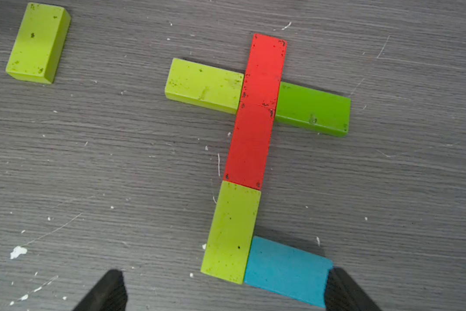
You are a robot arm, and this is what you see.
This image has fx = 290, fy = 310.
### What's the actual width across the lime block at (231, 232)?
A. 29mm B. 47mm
A. 29mm

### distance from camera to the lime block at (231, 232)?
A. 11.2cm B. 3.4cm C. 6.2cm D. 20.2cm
D. 20.2cm

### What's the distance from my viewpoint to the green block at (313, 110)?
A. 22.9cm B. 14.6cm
A. 22.9cm

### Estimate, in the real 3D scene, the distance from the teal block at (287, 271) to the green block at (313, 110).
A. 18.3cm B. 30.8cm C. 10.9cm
C. 10.9cm

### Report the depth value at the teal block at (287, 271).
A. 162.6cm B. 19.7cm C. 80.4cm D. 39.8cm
B. 19.7cm

